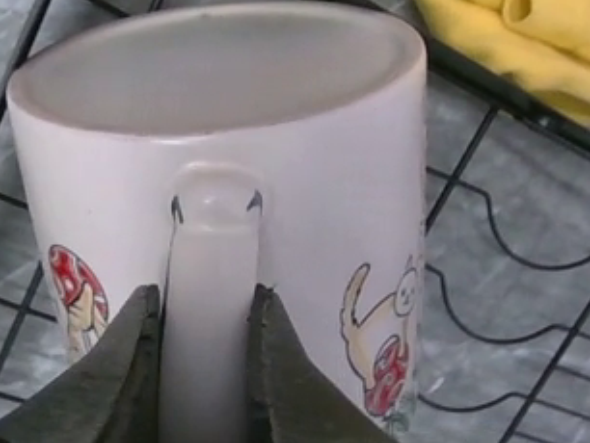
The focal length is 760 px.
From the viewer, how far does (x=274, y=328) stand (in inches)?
4.63

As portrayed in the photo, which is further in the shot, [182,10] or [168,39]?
[182,10]

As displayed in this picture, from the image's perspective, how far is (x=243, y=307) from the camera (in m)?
0.13

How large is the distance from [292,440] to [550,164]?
277 mm

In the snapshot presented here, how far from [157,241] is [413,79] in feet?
0.21

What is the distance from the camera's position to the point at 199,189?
0.470 ft

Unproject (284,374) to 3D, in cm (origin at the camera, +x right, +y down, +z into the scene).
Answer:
(-0.1, 2.0, 9.8)

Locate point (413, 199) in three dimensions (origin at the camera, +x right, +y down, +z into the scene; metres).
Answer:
(0.027, -0.005, 0.178)

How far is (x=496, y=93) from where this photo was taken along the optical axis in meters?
0.26

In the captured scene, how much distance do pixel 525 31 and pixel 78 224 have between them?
16.3cm

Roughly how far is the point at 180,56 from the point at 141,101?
33mm

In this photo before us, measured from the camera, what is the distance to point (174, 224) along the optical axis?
0.14 meters

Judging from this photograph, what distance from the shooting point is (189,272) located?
135 millimetres

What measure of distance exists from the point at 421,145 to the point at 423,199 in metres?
0.02

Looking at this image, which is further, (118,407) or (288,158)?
(288,158)

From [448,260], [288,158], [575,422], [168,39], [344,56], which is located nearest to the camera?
[288,158]

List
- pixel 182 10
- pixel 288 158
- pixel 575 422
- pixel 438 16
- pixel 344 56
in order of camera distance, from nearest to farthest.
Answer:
pixel 288 158 → pixel 344 56 → pixel 182 10 → pixel 438 16 → pixel 575 422

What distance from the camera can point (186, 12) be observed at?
0.22 meters

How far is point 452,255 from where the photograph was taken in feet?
1.08

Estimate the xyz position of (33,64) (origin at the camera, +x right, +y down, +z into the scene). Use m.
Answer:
(-0.066, -0.040, 0.187)

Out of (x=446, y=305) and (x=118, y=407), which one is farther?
(x=446, y=305)

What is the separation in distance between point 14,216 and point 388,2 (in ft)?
0.52

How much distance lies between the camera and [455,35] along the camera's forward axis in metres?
0.26
